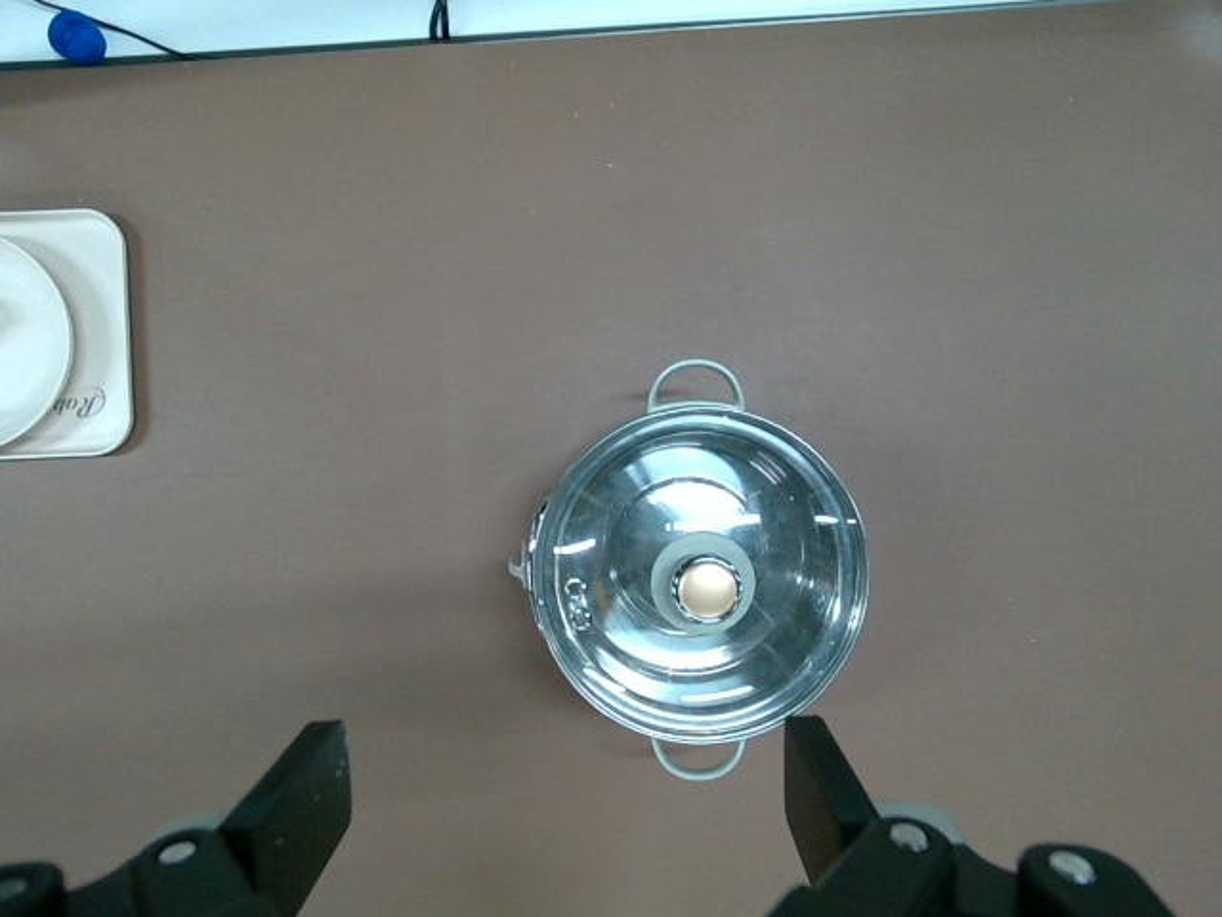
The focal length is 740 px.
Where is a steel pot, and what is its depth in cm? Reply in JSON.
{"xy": [690, 572], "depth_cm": 47.8}
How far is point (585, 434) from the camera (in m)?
0.656
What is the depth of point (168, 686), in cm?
66.3
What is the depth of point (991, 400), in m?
0.650
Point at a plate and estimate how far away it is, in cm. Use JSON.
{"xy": [35, 323], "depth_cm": 65.8}
